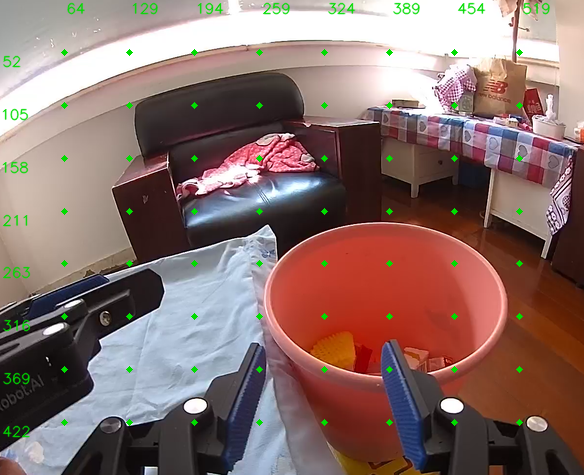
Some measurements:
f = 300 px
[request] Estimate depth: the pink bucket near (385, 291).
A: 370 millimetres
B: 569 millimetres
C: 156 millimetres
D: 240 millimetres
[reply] A: 370 millimetres
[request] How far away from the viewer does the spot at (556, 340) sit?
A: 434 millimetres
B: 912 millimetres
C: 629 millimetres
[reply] C: 629 millimetres
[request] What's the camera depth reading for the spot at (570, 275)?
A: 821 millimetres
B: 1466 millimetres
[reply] A: 821 millimetres
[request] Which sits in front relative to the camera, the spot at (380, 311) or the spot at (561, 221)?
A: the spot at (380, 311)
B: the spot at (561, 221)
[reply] A: the spot at (380, 311)
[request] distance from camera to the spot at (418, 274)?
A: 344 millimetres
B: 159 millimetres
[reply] A: 344 millimetres
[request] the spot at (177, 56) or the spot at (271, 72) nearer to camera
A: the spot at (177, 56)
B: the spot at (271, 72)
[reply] A: the spot at (177, 56)
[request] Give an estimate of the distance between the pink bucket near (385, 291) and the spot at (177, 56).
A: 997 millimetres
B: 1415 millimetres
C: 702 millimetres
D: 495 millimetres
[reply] B: 1415 millimetres
